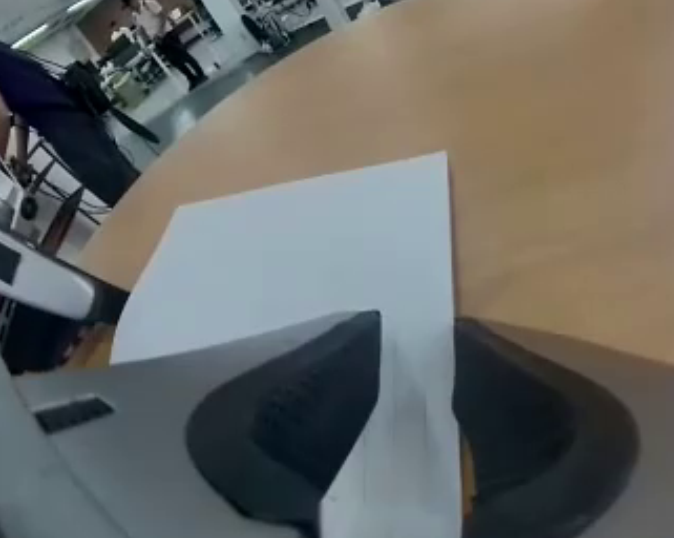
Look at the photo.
What distance is pixel 513,217 from the camera at? Measure in centimetres. A rough figure will do.
Pixel 513,217 appears at a camera distance of 13 cm.

What distance is pixel 257,135 from the camera at? Measure in centimetres. A rough figure will do.
Pixel 257,135 appears at a camera distance of 27 cm.

What distance is pixel 481,192 from the camera at? Measure in centimetres. A rough figure will do.
Pixel 481,192 appears at a camera distance of 14 cm.

What distance is pixel 240,17 from the camera at? Measure in centimetres. A rough figure will do.
Pixel 240,17 appears at a camera distance of 226 cm.

What distance is pixel 309,76 from the camera at? Measure in centimetres. A rough figure will do.
Pixel 309,76 appears at a camera distance of 28 cm.

What distance is pixel 597,303 from the camera at? Measure in centimetres. A rough figure will do.
Pixel 597,303 appears at a camera distance of 10 cm.

